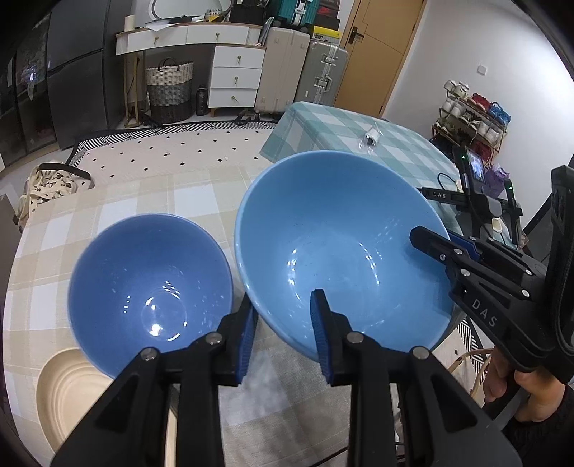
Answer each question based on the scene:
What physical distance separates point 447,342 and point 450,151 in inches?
70.86

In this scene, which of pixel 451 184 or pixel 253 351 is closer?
pixel 253 351

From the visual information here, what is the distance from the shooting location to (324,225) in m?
0.197

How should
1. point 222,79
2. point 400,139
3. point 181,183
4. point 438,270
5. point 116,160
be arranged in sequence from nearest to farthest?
point 438,270 → point 181,183 → point 400,139 → point 116,160 → point 222,79

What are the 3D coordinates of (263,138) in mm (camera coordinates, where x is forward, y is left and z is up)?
(1307, 141, 639)

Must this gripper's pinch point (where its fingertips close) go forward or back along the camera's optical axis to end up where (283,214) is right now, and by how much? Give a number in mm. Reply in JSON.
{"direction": "forward", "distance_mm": 42}

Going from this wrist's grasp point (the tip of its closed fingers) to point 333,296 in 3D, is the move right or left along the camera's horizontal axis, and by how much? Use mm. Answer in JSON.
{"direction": "right", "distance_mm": 40}

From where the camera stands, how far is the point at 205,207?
0.352 metres

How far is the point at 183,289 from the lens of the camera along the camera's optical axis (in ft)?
0.751

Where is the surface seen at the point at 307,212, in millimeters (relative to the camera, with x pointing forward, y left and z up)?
(188, -20, 22)

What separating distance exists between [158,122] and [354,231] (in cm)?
162.8

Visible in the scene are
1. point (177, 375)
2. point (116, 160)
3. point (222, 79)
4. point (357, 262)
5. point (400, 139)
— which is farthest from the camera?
point (222, 79)

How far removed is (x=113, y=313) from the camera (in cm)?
17.7

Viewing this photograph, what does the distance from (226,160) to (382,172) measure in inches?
40.67

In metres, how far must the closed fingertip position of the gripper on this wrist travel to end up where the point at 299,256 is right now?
0.057

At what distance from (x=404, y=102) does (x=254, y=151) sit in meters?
2.153

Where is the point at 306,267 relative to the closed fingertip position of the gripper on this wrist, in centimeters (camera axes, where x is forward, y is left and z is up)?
(5.1, -1.8, 1.0)

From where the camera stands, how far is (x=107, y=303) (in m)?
0.174

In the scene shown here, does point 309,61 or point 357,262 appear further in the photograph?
point 309,61

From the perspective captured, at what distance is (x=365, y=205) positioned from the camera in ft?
0.628

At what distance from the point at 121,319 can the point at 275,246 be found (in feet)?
0.642

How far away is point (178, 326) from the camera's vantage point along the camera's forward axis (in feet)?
0.687

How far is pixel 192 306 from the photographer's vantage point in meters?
0.220

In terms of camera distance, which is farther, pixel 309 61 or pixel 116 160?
pixel 309 61

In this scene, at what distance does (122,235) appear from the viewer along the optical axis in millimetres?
190

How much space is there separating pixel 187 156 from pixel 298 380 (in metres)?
1.140

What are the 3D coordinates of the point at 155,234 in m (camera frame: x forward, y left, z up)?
(0.210, 0.141, 0.004)
